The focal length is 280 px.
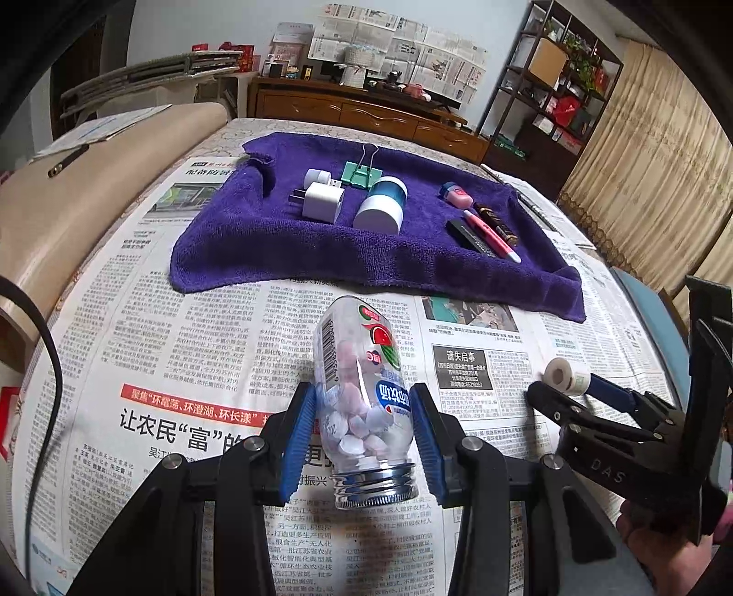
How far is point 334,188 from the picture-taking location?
8.51 inches

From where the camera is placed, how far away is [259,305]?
16.3 centimetres

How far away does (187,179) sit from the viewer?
240 mm

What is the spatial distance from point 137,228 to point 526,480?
0.300 m

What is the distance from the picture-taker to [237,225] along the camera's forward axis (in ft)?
0.503

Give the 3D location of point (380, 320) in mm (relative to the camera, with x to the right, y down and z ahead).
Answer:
(8, 1, 122)

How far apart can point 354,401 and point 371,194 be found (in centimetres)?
17.5

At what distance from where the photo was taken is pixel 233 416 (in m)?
0.120

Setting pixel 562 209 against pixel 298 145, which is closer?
pixel 298 145

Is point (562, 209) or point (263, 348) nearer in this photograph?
point (263, 348)

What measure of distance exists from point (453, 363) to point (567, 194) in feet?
9.987

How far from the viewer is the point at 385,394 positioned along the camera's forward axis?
4.06 inches

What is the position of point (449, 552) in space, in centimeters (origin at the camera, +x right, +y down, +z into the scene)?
(4.4, 11.6, 9.9)

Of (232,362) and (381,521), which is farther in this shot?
(232,362)

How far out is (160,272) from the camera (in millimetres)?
159

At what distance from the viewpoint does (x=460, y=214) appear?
30.2cm

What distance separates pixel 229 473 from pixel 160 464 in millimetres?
25

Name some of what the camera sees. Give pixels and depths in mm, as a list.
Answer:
- bottle (362,394): 102 mm
